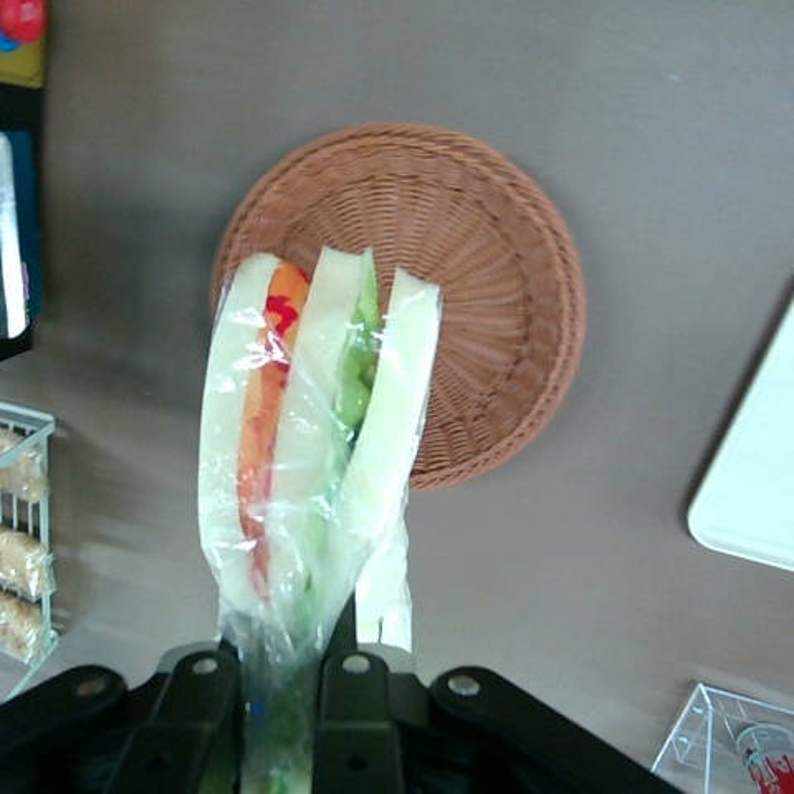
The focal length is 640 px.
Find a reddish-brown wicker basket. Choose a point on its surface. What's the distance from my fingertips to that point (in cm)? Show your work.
Where the fingertips would meet: pixel (300, 611), depth ≈ 16.3 cm
Reddish-brown wicker basket: pixel (445, 210), depth ≈ 50.1 cm
Ahead = object depth − fingertip depth = 50.1 − 16.3 = 33.8 cm
Right of the fingertips ≈ 8.8 cm
Down from the fingertips ≈ -20.5 cm
Straight-line distance = √(ahead² + right² + down²) = √(33.8² + 8.8² + (-20.5)²) = 40.5 cm
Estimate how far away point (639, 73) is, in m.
0.457
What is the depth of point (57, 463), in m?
0.691
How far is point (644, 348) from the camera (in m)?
0.527
